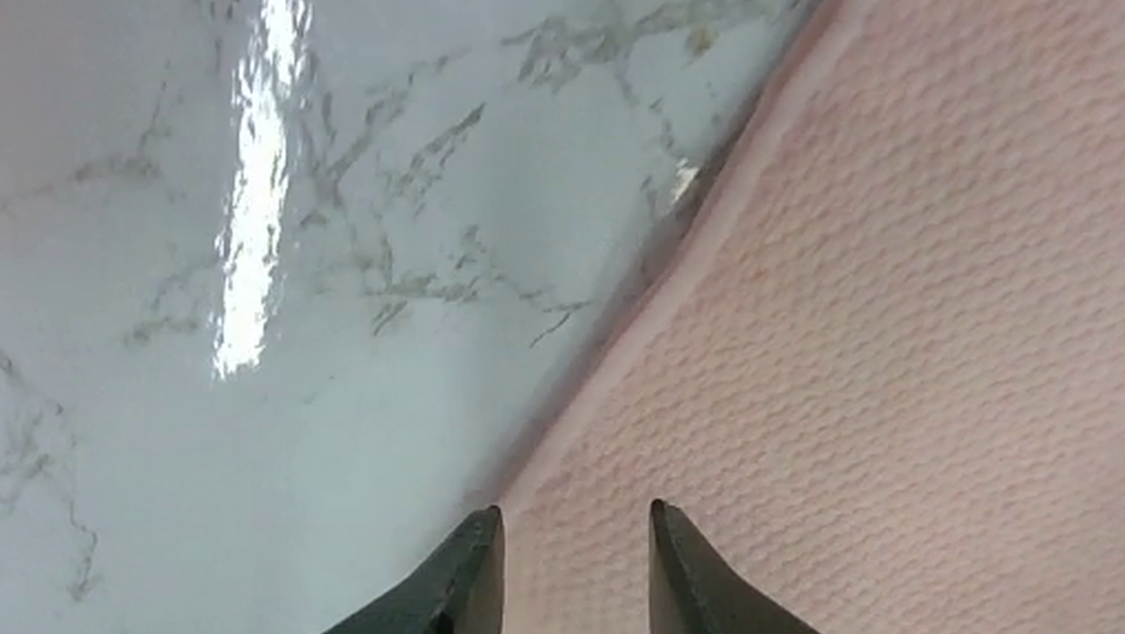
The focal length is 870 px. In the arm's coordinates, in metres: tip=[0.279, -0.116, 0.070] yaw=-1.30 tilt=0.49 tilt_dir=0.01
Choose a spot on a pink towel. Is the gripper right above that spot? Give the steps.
Pink towel: at (946, 369)
Going straight down, the gripper lands at: (538, 399)
Gap right in the image ≈ 0.102 m
Gap up in the image ≈ 0.003 m
Image right, in the arm's axes = (cos(yaw), sin(yaw)) = (cos(-1.30), sin(-1.30)) = (0.267, -0.964)
Image up, in the arm's axes = (-sin(yaw), cos(yaw)) = (0.964, 0.267)
Move = gap right * image right + gap up * image up = 0.102 * (0.267, -0.964) + 0.003 * (0.964, 0.267) = (0.030, -0.098) m
Target = tip + move = (0.279, -0.116) + (0.030, -0.098) = (0.309, -0.214) m
Distance to move = sqrt(0.030^2 + (-0.098)^2) = 0.102 m
Lined up (within 0.02 m)? 0.102 >= 0.02, so no
